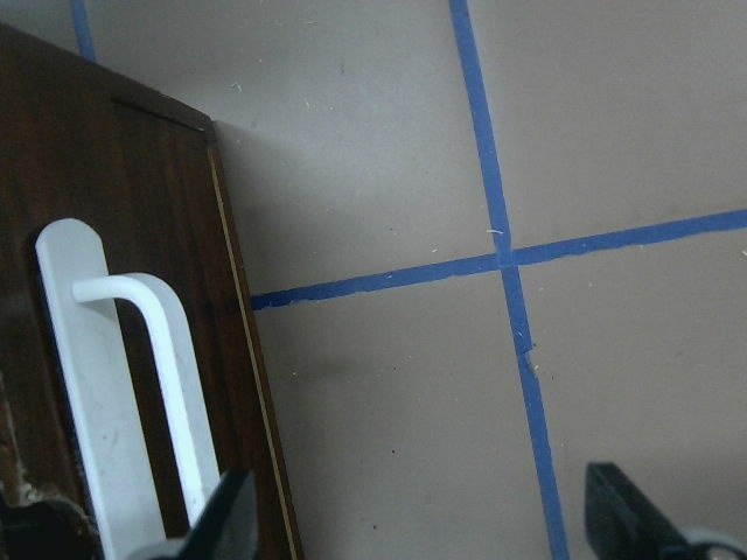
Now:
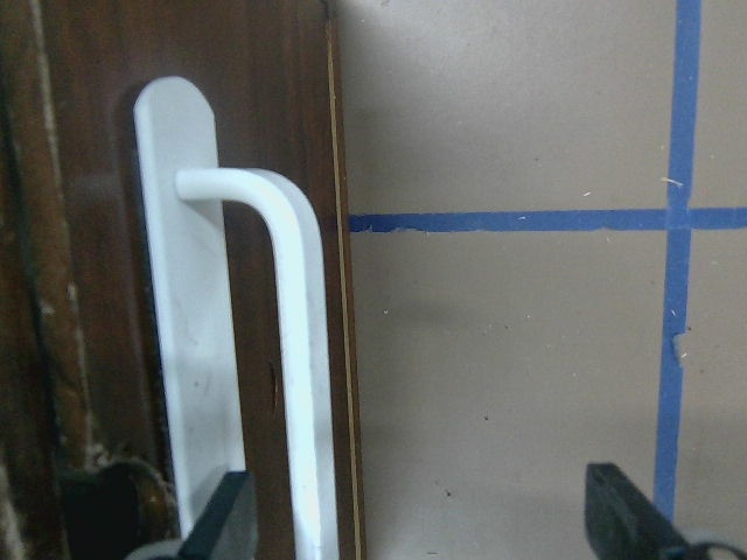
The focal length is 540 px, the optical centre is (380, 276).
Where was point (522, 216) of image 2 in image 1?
[389, 275]
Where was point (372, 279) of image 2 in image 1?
[279, 347]
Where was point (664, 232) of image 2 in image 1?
[498, 271]
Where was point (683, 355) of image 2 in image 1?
[535, 367]
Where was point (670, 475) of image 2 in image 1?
[549, 471]
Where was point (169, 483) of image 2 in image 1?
[90, 516]
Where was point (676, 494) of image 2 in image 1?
[558, 486]
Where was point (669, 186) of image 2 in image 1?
[494, 235]
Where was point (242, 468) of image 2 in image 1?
[154, 505]
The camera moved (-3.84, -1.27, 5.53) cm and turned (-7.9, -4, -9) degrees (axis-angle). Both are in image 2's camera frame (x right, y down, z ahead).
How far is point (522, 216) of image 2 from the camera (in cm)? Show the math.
In image 1: (389, 275)
Lens distortion: small
Corrected for the turn = (389, 275) rotated by (7.9, 4, 9) degrees = (433, 205)
Shift in x = 433 - 522 = -89 px
Pixels from centre = 433 - 380 = 53 px
Depth = (focal length * move right - pixels from centre * move ahead) / shift = (540 * (-3.84) - 53 * 5.53) / (-89) = (-2073.6 - 293.09) / (-89) = -2366.69 / (-89) = 26.6 cm
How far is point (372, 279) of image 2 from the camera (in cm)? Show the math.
In image 1: (279, 347)
Lens distortion: small
Corrected for the turn = (279, 347) rotated by (7.9, 4, 9) degrees = (314, 259)
Shift in x = 314 - 372 = -58 px
Pixels from centre = 314 - 380 = -66 px
Depth = (focal length * move right - pixels from centre * move ahead) / shift = (540 * (-3.84) - (-66) * 5.53) / (-58) = (-2073.6 - (-364.98)) / (-58) = -1708.62 / (-58) = 29.5 cm
